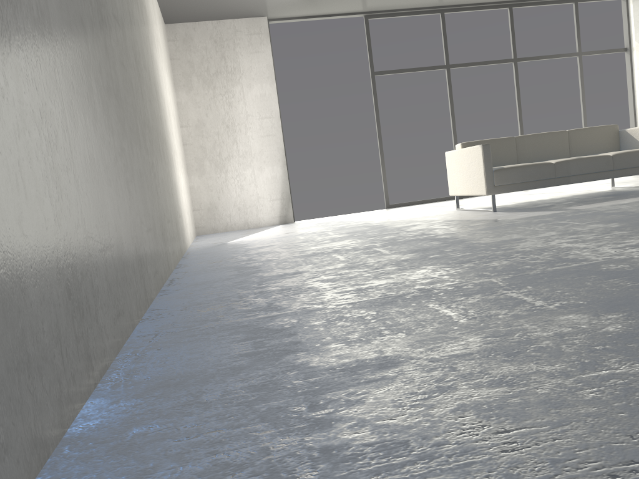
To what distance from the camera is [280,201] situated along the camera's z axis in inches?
269

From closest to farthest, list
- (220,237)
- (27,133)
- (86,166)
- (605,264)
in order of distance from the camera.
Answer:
(27,133), (86,166), (605,264), (220,237)

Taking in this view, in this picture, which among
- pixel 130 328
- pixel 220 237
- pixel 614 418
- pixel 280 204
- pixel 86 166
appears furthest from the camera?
pixel 280 204

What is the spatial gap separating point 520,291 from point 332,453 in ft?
3.68

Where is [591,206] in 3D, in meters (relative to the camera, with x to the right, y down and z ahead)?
(2.06, -0.25, 4.20)

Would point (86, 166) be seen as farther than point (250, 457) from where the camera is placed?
Yes

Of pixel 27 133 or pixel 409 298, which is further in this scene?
pixel 409 298

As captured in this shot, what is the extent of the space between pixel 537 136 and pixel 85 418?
5.21 m

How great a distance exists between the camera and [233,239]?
17.7 ft

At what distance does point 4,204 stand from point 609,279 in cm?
172

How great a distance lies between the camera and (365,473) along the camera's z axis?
31.7 inches

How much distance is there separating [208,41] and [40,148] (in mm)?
5810

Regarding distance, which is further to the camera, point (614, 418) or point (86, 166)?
point (86, 166)

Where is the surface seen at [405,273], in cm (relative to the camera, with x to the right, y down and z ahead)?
(37, 15, 238)

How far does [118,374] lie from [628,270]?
5.46ft

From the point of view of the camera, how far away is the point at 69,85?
1527 millimetres

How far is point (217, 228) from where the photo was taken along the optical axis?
6.73 meters

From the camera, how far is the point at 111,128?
6.78ft

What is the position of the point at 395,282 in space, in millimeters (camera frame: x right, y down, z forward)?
(304, 172, 2199)

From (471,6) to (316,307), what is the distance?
6.52 meters

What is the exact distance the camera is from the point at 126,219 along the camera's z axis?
2108 mm

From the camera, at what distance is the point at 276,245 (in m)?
4.31

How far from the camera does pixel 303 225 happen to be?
6.16 meters
